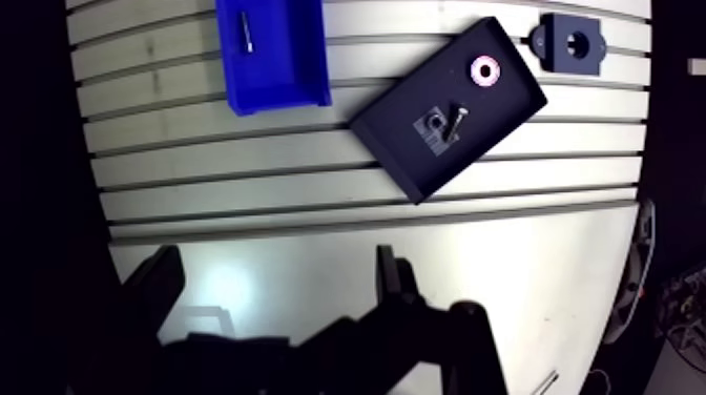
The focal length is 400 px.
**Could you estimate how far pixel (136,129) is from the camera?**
around 45.0 centimetres

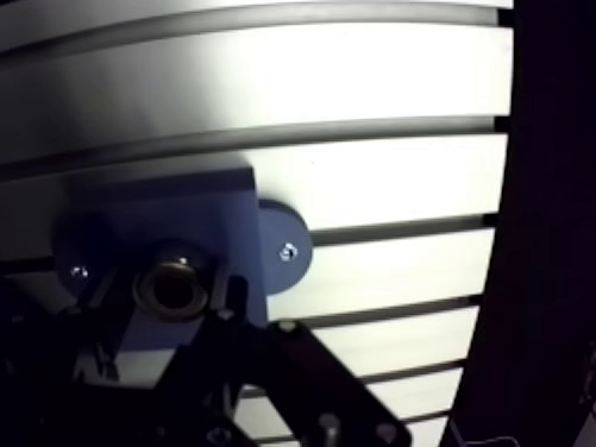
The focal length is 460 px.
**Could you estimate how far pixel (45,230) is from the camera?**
around 18.9 centimetres

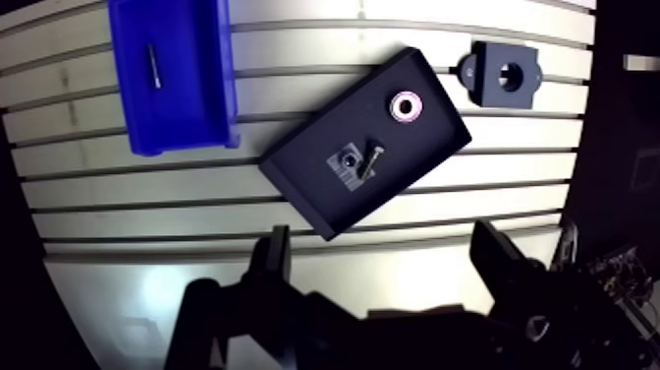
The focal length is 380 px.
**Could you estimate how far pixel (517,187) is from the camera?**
around 47.0 centimetres

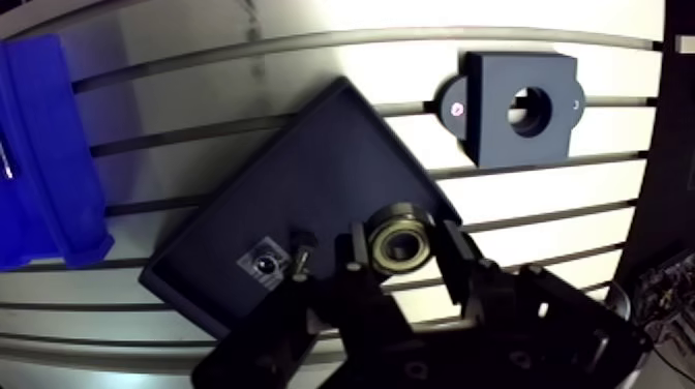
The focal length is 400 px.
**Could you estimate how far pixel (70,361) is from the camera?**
around 34.9 centimetres

